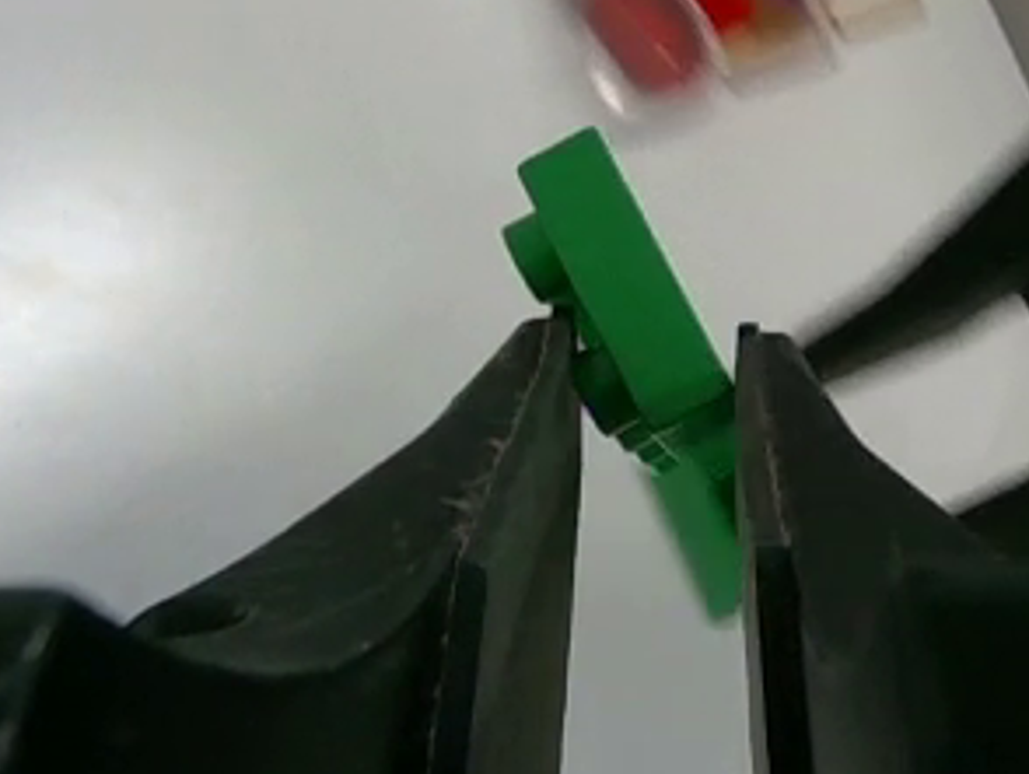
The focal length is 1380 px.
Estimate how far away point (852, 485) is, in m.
0.10
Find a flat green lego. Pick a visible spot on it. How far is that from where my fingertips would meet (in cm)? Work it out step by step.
Where the fingertips would meet: pixel (658, 354), depth ≈ 14.9 cm
Flat green lego: pixel (624, 348), depth ≈ 13.8 cm
Ahead = object depth - fingertip depth = 13.8 - 14.9 = -1.1 cm
Right of the fingertips ≈ -0.3 cm
Down from the fingertips ≈ -0.2 cm
Total distance = sqrt(ahead^2 + right^2 + down^2) = sqrt((-1.1)^2 + (-0.3)^2 + (-0.2)^2) = 1.2 cm
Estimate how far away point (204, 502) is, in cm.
38.5
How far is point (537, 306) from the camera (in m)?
0.49
